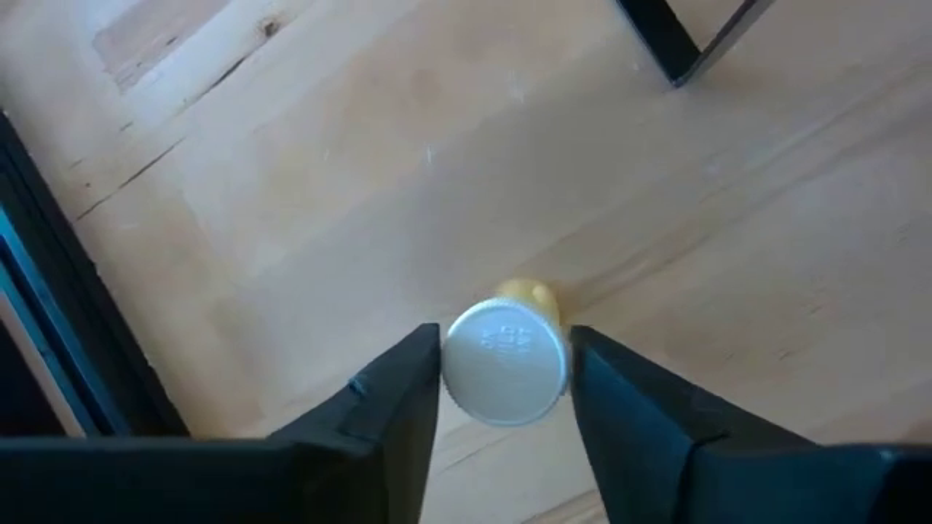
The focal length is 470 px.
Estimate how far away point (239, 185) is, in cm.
17.5
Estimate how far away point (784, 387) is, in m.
0.14
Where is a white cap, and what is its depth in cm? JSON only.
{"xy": [506, 355], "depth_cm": 9.5}
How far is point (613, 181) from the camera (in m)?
0.15
